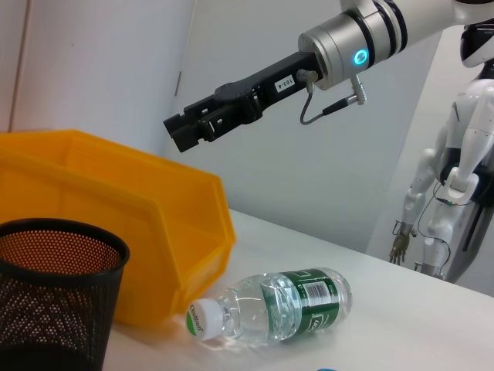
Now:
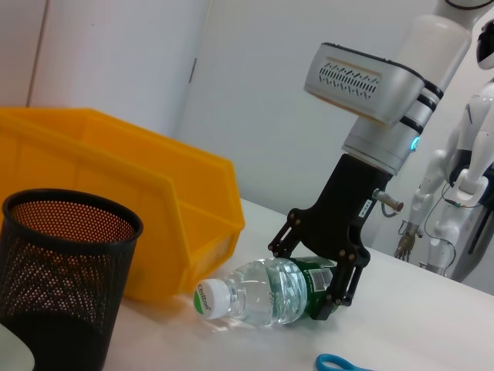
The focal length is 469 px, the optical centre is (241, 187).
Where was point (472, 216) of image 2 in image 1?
[464, 214]
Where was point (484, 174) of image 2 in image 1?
[474, 171]
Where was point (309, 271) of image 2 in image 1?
[304, 286]
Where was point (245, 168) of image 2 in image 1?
[235, 179]
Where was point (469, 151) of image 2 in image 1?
[458, 149]
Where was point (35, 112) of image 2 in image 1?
[17, 137]
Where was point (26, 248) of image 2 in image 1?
[9, 284]
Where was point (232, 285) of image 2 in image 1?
[225, 304]
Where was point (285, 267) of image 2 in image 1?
[279, 282]
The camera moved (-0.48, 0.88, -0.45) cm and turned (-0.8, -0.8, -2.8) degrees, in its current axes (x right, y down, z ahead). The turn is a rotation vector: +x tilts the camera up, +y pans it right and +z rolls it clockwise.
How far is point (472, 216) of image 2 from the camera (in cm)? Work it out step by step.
Same point in image 1: (464, 214)
Lens distortion: small
Corrected for the turn = (464, 214) rotated by (0.8, 0.8, 2.8) degrees = (470, 219)
Disparity in y = 219 − 216 = 3 px, too small to triangulate
Depth ≈ 189.5 cm
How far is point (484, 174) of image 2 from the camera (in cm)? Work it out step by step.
Same point in image 1: (474, 171)
Lens distortion: small
Corrected for the turn = (474, 171) rotated by (0.8, 0.8, 2.8) degrees = (483, 176)
Disparity in y = 176 − 174 = 2 px, too small to triangulate
Depth ≈ 178.7 cm
